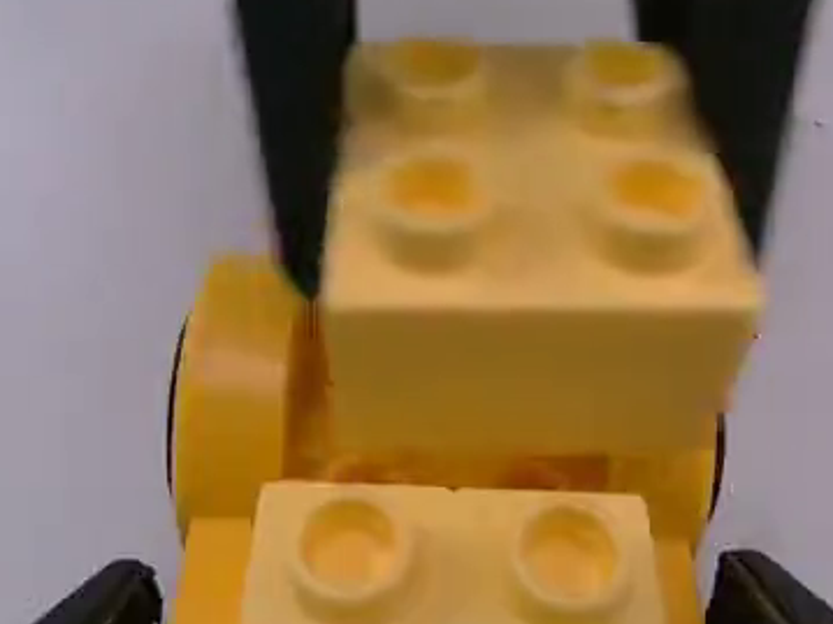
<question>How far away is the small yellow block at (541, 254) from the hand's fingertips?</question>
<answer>4.3 cm</answer>
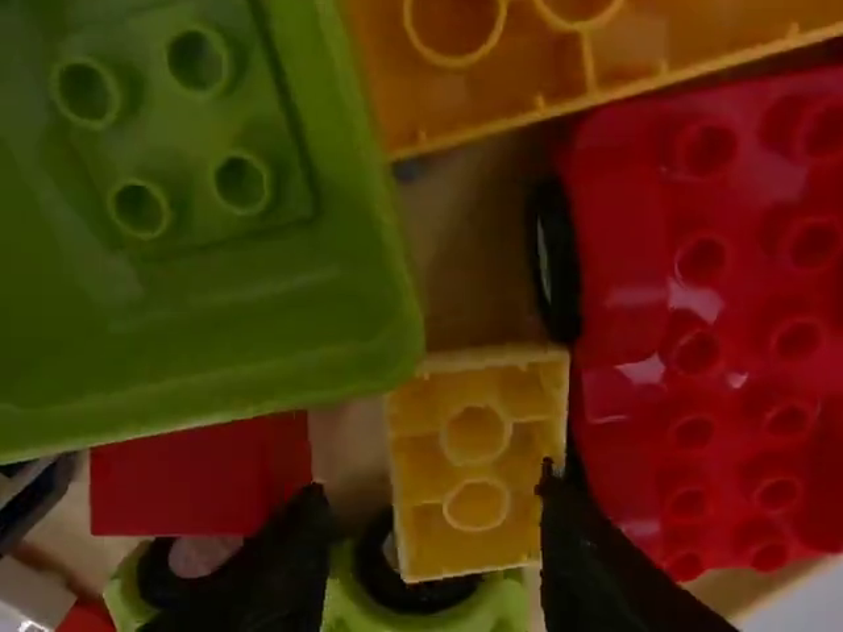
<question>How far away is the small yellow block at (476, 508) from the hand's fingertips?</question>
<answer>0.8 cm</answer>
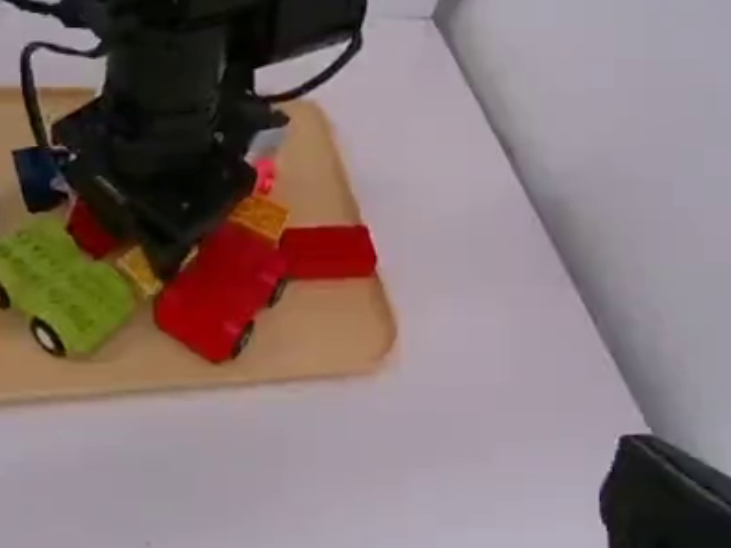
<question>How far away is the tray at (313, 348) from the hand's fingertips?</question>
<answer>39.5 cm</answer>
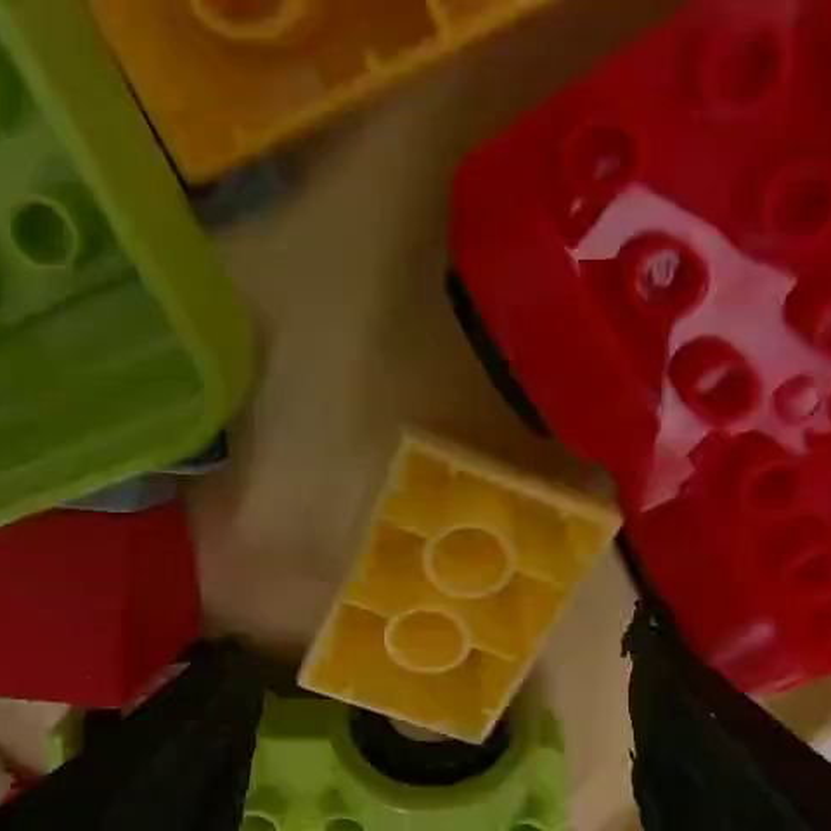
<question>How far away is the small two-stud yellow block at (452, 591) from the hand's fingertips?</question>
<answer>1.4 cm</answer>
